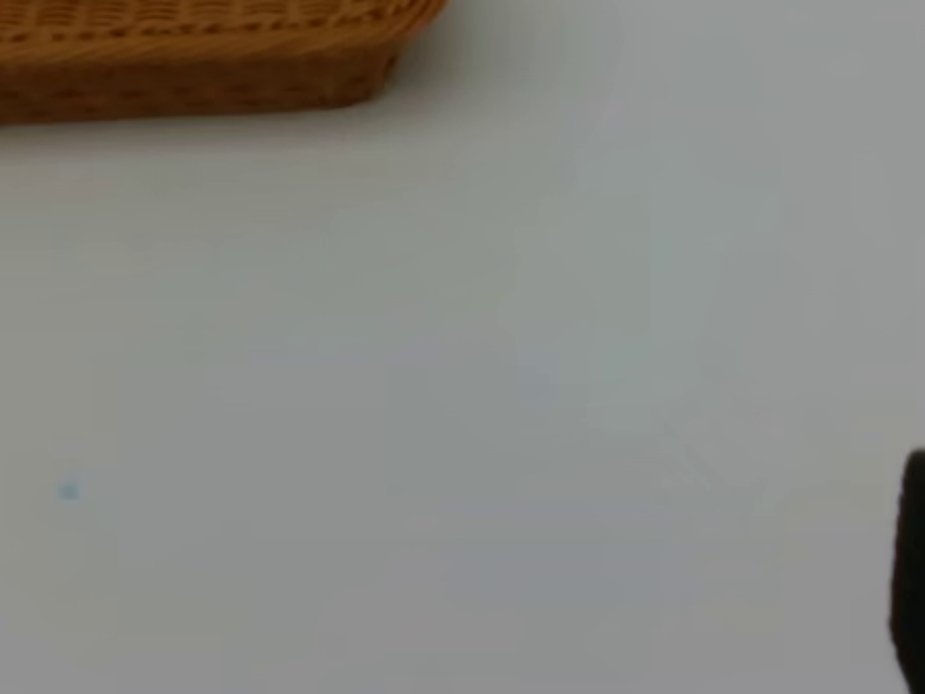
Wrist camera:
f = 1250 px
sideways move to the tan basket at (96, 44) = 110mm to the left
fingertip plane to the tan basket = 363mm
